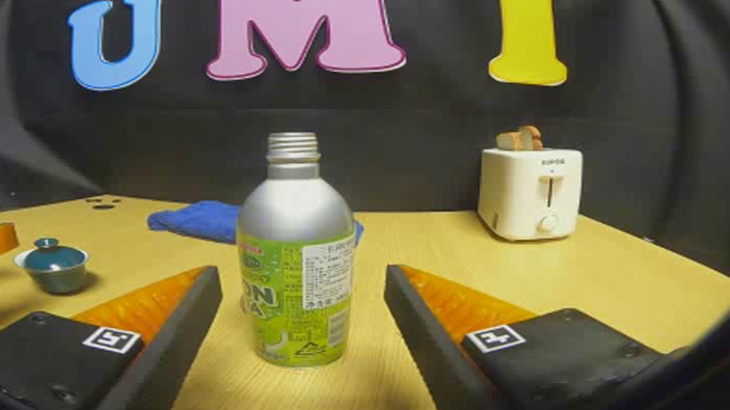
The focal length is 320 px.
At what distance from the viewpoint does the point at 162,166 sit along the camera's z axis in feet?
1.715

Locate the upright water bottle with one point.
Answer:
(296, 256)

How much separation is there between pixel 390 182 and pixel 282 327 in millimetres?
427

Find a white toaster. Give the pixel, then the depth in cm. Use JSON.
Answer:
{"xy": [530, 191], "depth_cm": 39.5}

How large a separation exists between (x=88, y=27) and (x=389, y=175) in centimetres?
74.9

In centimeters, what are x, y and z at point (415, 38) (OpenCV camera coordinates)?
(9.9, -30.3, 44.7)

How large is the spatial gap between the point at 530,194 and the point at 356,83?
334 mm

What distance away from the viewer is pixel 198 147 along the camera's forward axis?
50.8 cm

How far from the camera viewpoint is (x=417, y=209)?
1.945 feet

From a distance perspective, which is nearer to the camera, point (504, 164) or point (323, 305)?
point (323, 305)

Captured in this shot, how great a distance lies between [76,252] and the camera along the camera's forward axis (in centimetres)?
22.1

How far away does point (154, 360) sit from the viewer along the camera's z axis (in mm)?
60

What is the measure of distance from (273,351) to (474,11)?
612 mm

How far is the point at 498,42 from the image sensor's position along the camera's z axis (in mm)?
460

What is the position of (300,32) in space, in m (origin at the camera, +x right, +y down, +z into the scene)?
(-0.092, -0.310, 0.424)

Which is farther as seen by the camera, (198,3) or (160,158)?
(160,158)

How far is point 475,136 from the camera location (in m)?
0.530

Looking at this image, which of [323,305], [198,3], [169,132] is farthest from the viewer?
[169,132]

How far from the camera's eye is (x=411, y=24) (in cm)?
43.4
